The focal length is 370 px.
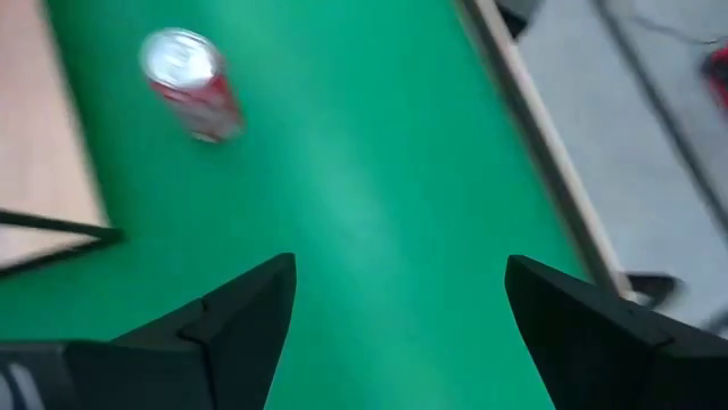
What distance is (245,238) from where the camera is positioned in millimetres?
407

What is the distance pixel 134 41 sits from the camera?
1.394 ft

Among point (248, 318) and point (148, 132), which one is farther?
point (148, 132)

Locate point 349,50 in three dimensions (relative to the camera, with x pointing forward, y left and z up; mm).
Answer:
(473, 25, 201)

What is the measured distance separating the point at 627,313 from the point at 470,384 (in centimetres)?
39.3

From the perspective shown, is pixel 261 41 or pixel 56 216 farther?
pixel 261 41

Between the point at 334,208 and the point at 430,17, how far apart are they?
0.984 ft

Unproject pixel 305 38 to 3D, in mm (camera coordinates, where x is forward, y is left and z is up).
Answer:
(465, 80, 213)

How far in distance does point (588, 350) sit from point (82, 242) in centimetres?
42.5

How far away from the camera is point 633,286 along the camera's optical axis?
0.463 m

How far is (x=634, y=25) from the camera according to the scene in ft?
5.376

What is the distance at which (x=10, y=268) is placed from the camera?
36.4cm

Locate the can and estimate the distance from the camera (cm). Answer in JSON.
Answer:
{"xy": [187, 84], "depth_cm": 31.0}

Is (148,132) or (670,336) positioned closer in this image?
(670,336)

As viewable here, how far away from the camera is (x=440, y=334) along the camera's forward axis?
42.0cm

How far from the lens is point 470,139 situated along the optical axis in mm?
478

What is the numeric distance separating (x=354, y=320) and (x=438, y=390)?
121 millimetres

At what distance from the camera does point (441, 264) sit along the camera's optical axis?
43.7 centimetres
